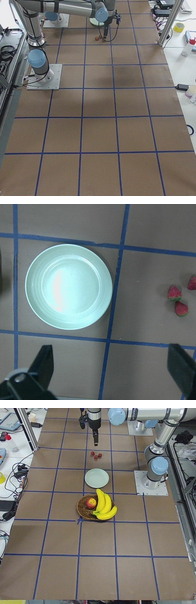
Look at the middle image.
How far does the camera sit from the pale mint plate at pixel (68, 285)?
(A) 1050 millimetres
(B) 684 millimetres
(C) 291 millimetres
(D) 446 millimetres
D
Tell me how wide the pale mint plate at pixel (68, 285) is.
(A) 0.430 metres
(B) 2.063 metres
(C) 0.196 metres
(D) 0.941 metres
C
